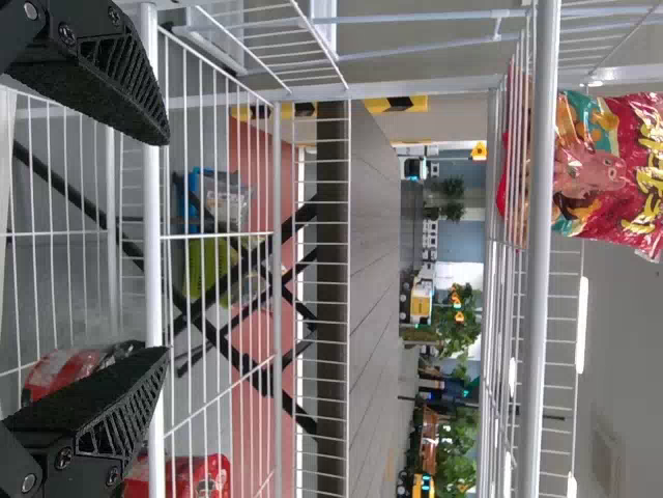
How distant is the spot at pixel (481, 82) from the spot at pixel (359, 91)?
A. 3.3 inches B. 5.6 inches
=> B. 5.6 inches
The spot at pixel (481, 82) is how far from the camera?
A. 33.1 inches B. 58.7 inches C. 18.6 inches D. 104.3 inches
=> C. 18.6 inches
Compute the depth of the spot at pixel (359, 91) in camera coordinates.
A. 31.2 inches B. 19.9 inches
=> B. 19.9 inches
